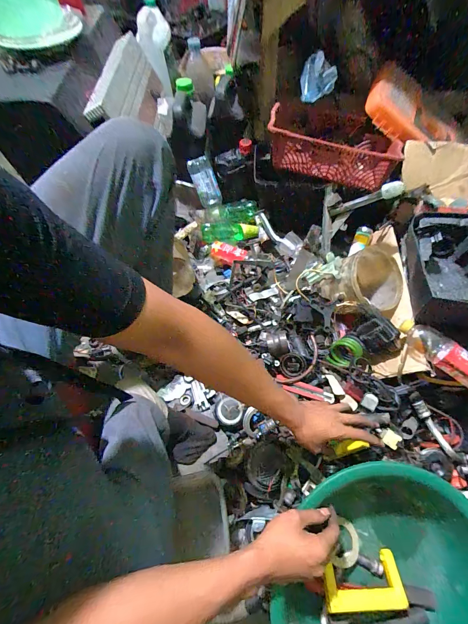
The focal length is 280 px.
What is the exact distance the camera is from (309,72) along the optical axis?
644 mm

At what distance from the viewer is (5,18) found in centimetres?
73.1

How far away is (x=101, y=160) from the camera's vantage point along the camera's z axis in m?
0.463

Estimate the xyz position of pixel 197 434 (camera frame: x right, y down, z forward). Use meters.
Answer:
(-0.078, 0.281, 0.638)

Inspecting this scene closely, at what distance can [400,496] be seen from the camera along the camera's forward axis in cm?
49.0

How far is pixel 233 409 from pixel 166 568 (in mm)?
300

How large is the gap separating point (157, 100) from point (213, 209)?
379 millimetres

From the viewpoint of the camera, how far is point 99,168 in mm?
472

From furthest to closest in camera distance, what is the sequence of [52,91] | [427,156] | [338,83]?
1. [338,83]
2. [52,91]
3. [427,156]

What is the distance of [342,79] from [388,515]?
1.141 m

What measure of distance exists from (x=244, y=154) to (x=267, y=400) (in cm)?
73.6

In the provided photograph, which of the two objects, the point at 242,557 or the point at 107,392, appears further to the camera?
the point at 107,392

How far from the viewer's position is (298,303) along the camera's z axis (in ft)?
2.095

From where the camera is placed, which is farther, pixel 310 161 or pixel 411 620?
pixel 310 161

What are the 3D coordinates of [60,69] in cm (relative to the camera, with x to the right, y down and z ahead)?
(-39.9, -56.7, 72.2)

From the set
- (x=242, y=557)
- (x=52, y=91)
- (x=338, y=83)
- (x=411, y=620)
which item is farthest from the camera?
(x=338, y=83)

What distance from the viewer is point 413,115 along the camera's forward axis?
772 millimetres

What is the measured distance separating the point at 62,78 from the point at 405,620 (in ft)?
4.353

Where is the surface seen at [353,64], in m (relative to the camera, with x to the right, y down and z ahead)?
(0.344, -0.697, 0.781)

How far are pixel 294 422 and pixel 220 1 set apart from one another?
71.37 inches

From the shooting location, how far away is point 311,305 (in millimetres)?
624

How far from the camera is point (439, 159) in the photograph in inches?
26.00
